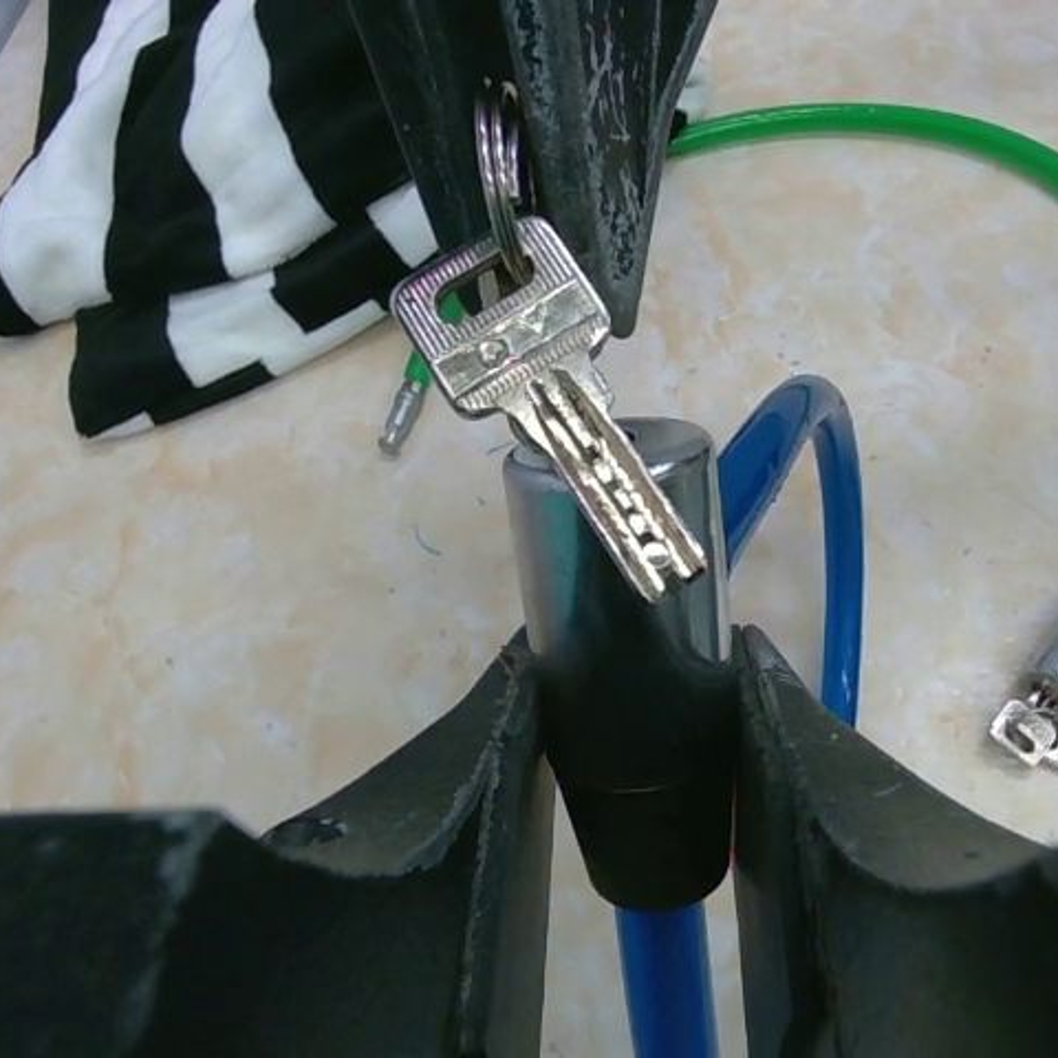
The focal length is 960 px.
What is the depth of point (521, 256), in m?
0.095
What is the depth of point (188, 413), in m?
0.423
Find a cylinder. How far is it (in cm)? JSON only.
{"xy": [633, 682], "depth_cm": 10.7}
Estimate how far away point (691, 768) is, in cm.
11.2
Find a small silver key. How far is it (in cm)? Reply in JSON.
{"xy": [1041, 737], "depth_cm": 30.2}
